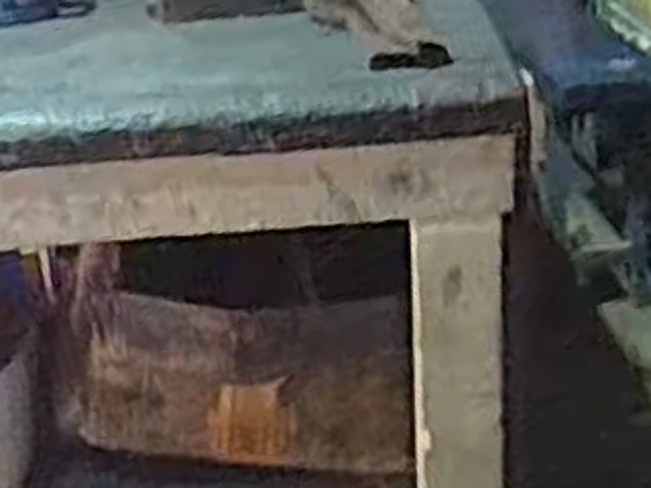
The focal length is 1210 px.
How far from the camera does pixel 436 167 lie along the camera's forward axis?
89.9cm

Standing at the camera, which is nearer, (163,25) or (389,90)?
(389,90)

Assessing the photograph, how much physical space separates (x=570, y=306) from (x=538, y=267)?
10.6 centimetres

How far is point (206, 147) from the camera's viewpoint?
874 millimetres

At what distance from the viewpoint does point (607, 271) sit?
7.662 feet

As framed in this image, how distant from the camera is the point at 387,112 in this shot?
0.862 meters

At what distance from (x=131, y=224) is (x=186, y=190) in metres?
0.051

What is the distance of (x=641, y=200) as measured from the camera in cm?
231.9

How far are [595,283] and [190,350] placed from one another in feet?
4.861

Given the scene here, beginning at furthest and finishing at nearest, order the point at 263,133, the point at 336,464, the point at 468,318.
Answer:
the point at 336,464
the point at 468,318
the point at 263,133

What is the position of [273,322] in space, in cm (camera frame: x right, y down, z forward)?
(-4.2, 6.3, 97.7)

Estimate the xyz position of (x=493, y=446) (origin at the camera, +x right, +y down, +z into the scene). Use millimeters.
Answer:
(137, 166, 994)

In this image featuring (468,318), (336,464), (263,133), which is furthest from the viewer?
(336,464)

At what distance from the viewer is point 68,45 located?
104.9 centimetres

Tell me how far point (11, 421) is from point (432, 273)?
405 millimetres

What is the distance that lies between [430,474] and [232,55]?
38.2cm

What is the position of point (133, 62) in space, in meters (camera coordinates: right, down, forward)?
(-0.155, -0.146, 0.964)

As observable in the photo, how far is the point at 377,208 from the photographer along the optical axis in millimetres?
915

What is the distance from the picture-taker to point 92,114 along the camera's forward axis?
85.6 cm

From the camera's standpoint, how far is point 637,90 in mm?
2249

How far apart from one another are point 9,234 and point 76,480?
0.392 m

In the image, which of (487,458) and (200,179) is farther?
(487,458)

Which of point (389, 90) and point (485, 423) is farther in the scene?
point (485, 423)
